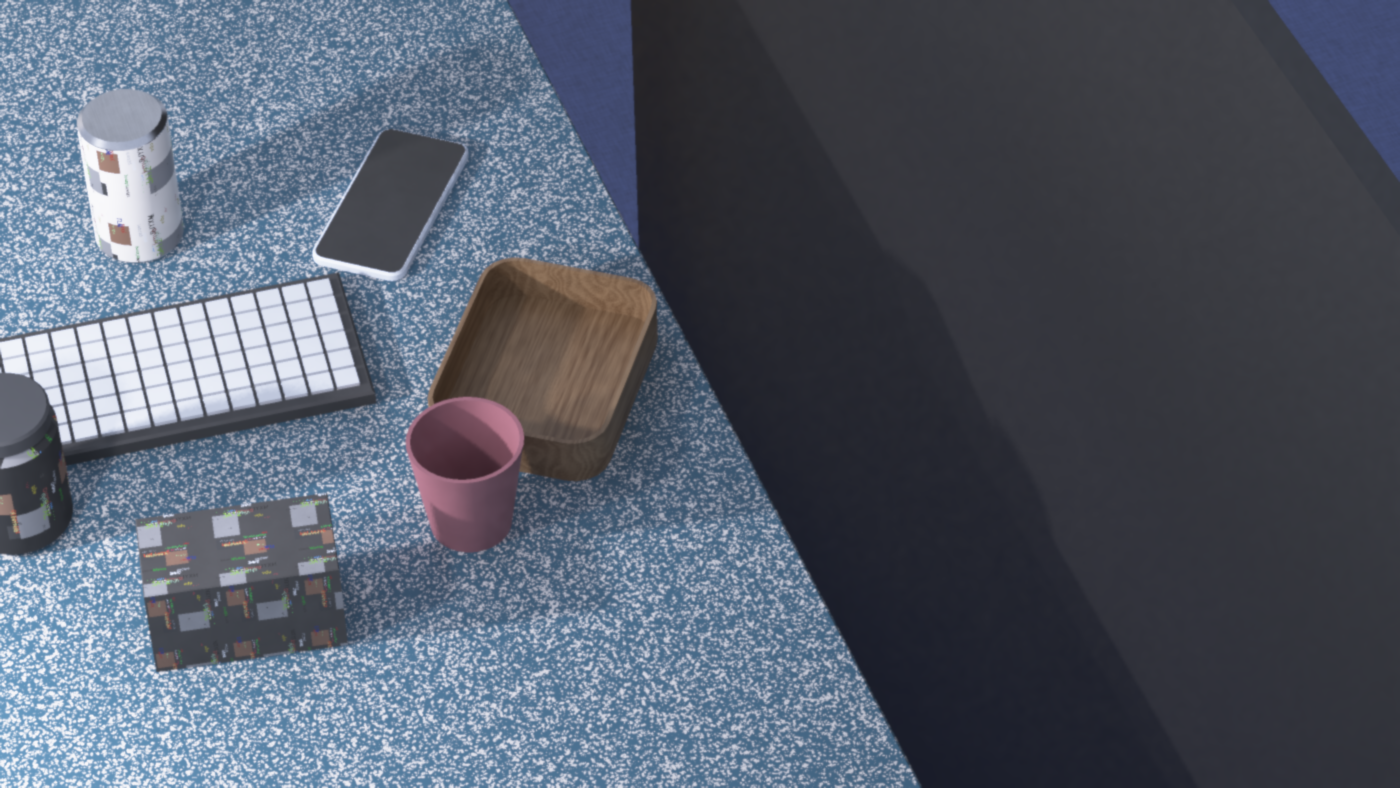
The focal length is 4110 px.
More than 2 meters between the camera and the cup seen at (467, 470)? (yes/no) Yes.
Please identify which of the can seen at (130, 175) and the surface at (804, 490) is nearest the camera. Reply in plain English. the can seen at (130, 175)
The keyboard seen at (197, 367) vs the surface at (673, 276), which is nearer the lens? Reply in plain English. The nearer one is the keyboard seen at (197, 367).
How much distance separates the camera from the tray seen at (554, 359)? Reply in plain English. Roughly 2.99 meters.
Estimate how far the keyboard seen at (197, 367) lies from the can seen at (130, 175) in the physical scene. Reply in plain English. It's about 0.15 meters.
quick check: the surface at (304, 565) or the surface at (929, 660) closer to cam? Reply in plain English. The surface at (304, 565), I think.
